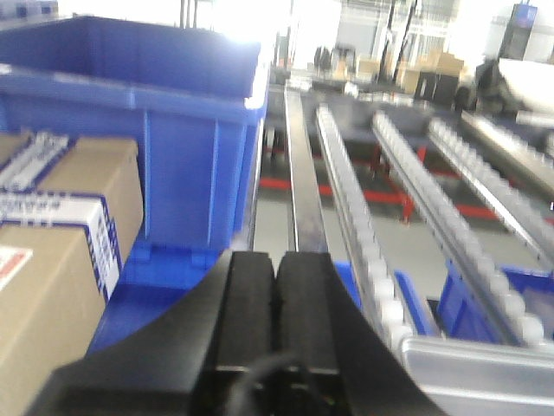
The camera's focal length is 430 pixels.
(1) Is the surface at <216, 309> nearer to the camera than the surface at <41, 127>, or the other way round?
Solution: surface at <216, 309>
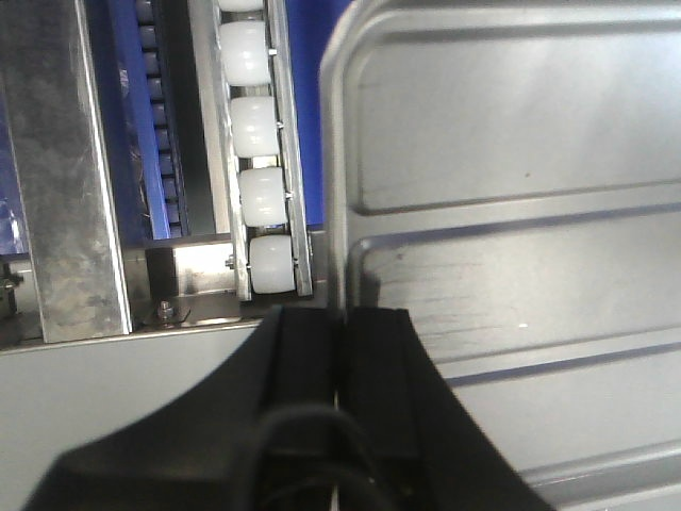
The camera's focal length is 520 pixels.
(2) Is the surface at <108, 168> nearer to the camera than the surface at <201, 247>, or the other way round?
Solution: surface at <108, 168>
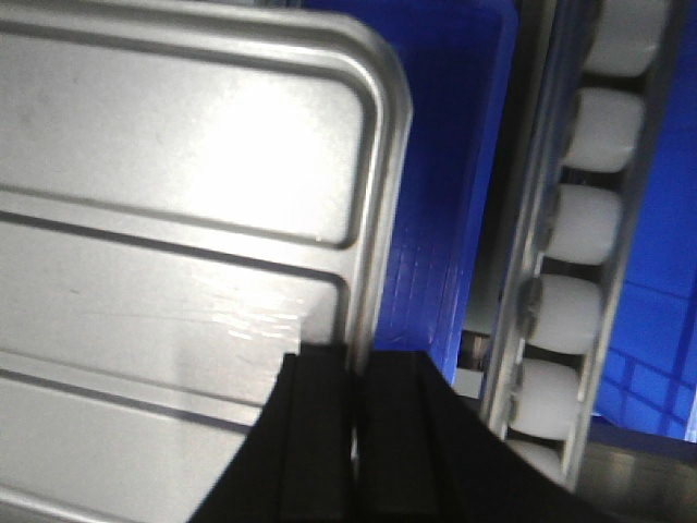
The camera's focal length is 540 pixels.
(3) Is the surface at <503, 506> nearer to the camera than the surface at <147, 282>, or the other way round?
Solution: surface at <503, 506>
